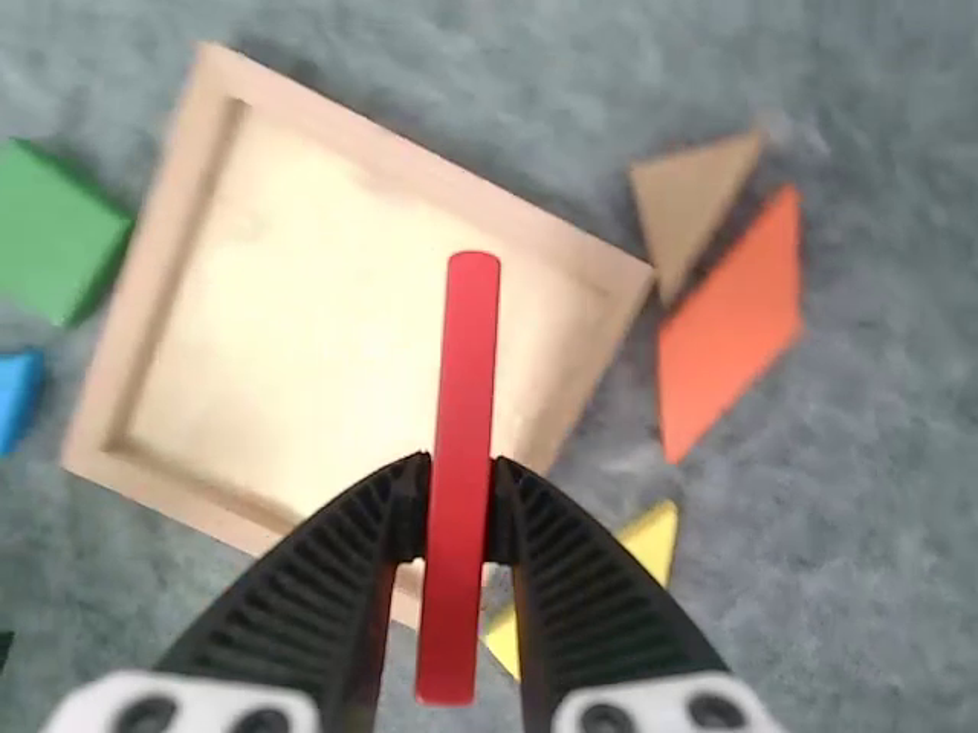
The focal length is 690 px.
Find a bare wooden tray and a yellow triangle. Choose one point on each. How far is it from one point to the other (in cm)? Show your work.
Bare wooden tray: pixel (263, 373), depth ≈ 19.4 cm
Yellow triangle: pixel (647, 538), depth ≈ 19.3 cm
Offset across the image ≈ 11.6 cm
Depth offset = 19.4 − 19.3 = 0.1 cm
Total distance = √(offset across the image² + depth offset²) = √(11.6² + 0.1²) = 11.6 cm
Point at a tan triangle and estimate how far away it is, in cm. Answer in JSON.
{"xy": [688, 190], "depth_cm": 17.1}
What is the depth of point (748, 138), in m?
0.17
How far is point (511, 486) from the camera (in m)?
0.12
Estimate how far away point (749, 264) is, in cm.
17.5
